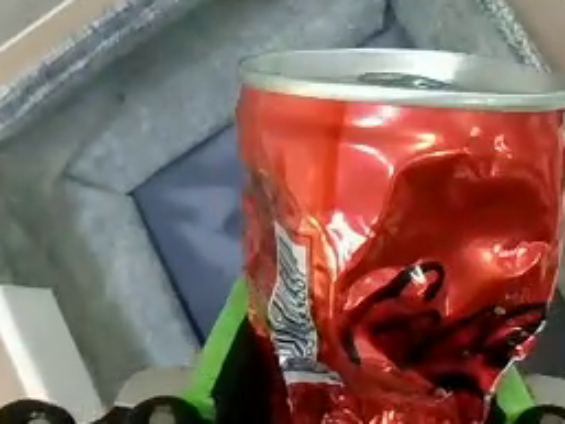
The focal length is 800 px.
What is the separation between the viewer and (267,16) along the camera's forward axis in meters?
0.345

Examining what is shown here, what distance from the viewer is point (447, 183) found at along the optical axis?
9.7 centimetres

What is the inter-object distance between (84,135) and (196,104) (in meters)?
0.055

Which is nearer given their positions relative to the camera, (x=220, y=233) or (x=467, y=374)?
(x=467, y=374)

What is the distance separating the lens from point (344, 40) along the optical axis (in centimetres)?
35.8

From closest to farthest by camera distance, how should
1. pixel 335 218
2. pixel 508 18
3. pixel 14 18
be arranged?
pixel 335 218, pixel 508 18, pixel 14 18

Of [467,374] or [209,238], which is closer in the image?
[467,374]

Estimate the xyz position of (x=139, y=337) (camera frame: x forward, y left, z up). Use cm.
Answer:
(37.2, 6.8, -6.0)

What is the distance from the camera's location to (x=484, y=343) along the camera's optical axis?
0.107 m

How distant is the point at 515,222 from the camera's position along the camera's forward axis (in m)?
0.101

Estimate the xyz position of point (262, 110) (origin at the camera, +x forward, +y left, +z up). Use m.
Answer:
(0.106, 0.003, 0.014)

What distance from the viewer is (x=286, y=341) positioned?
0.113m

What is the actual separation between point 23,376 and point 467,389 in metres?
0.228

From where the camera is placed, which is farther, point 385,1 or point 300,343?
point 385,1

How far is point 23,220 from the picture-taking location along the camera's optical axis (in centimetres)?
34.5

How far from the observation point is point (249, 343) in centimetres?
12.9

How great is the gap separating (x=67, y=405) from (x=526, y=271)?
241 millimetres

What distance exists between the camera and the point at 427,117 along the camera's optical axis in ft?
0.309

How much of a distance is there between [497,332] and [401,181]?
0.028 m

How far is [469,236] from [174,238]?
0.964ft

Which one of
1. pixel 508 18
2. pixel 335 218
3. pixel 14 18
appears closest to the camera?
pixel 335 218

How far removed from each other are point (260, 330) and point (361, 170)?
40 millimetres

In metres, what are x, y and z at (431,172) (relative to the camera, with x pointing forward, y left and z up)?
(0.096, -0.018, 0.005)
